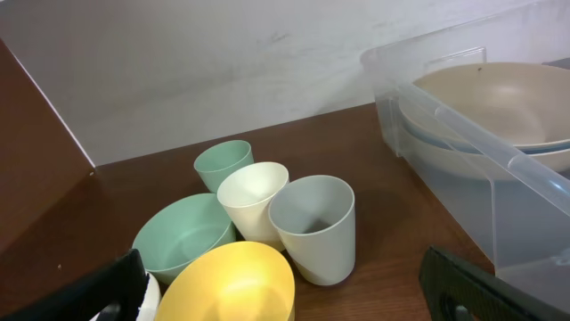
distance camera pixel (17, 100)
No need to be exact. About 57 cm.
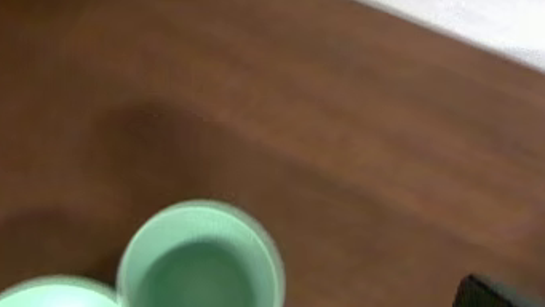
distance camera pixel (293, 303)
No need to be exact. About 34 cm.
